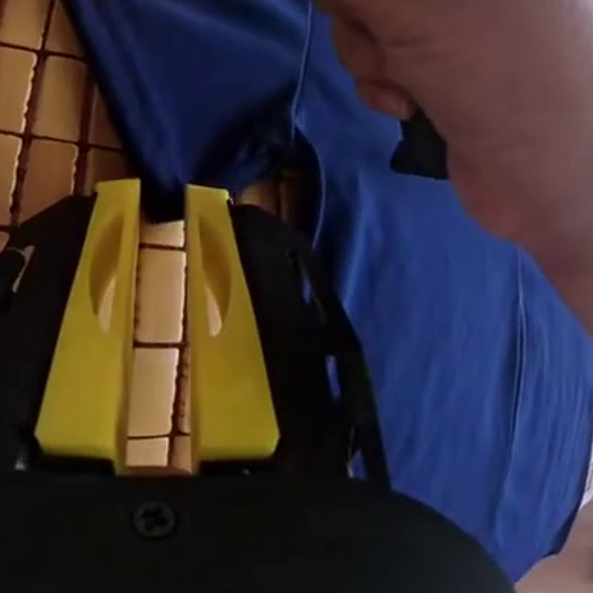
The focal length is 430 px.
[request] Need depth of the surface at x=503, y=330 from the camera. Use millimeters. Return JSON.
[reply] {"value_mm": 400}
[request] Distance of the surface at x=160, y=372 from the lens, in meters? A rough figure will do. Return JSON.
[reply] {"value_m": 0.22}
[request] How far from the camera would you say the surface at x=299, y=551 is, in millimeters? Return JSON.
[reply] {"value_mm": 54}
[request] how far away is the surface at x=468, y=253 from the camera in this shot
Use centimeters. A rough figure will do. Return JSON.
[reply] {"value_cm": 37}
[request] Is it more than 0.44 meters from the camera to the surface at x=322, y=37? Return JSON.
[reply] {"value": false}
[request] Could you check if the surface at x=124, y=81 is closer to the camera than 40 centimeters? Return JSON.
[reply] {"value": true}
